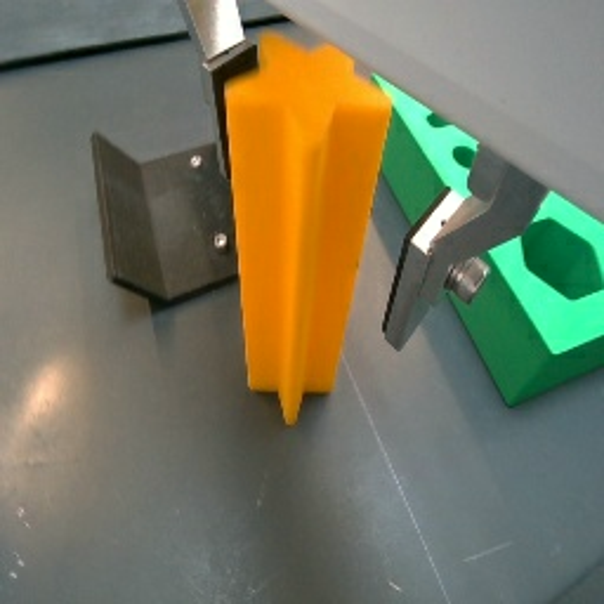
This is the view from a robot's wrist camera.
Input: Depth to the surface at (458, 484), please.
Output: 0.210 m, roughly.
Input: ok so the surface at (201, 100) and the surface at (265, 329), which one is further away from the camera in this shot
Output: The surface at (201, 100), it's more distant.
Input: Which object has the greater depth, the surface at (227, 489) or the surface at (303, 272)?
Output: The surface at (227, 489), it's more distant.
